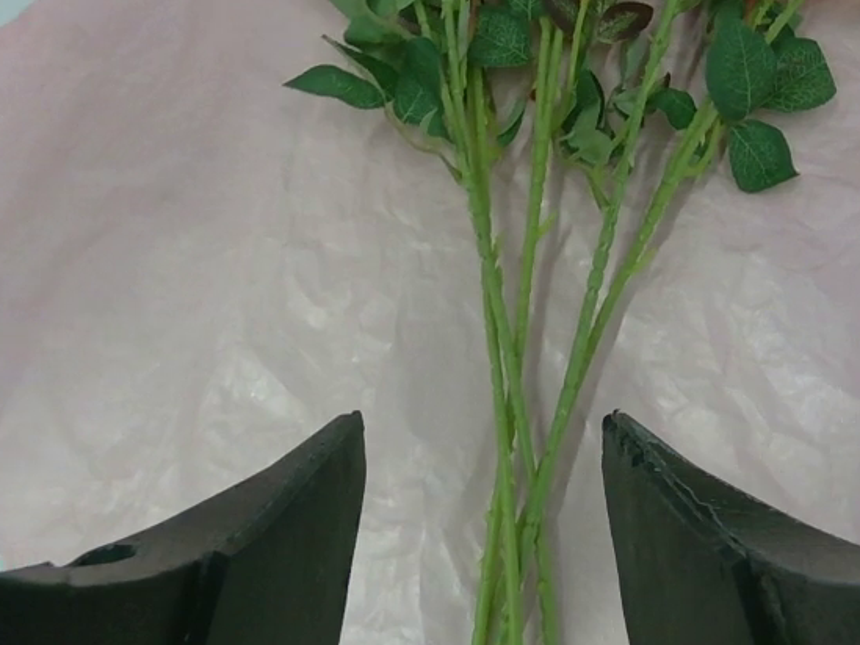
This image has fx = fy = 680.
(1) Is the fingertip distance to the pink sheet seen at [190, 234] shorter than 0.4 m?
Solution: yes
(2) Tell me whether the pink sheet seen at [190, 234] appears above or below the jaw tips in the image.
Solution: above
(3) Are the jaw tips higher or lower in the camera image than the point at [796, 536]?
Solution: higher
